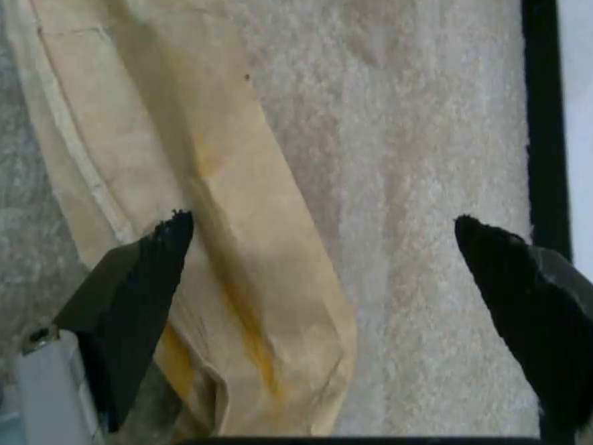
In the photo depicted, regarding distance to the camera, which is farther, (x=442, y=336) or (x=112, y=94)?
(x=442, y=336)

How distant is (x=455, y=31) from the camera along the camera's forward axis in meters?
0.325

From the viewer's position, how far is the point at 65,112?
0.382ft

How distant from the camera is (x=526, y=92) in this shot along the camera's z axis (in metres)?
0.491

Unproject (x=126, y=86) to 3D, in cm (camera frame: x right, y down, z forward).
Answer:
(-6.6, -4.0, 12.7)

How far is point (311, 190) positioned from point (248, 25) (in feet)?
0.239

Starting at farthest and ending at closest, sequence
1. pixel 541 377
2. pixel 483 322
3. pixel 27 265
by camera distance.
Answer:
pixel 483 322, pixel 27 265, pixel 541 377

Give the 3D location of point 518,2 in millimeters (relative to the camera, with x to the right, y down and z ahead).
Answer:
(324, -241, 470)

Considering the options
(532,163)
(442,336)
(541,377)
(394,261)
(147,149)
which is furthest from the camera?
(532,163)

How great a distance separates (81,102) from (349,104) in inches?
5.85

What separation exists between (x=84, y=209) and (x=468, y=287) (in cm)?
31.0

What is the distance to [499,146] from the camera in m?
0.385

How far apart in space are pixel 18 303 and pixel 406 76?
259mm

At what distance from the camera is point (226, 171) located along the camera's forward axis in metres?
0.138

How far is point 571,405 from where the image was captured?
7.7cm

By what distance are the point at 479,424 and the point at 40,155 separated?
1.191 ft

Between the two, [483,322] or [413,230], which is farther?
[483,322]

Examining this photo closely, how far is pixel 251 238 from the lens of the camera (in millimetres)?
142

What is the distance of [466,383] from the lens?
11.50 inches

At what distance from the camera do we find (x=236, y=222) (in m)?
0.138

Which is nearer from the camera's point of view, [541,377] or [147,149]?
[541,377]

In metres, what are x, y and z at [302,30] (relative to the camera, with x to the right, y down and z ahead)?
(0.004, -0.084, 0.189)

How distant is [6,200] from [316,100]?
0.145 meters
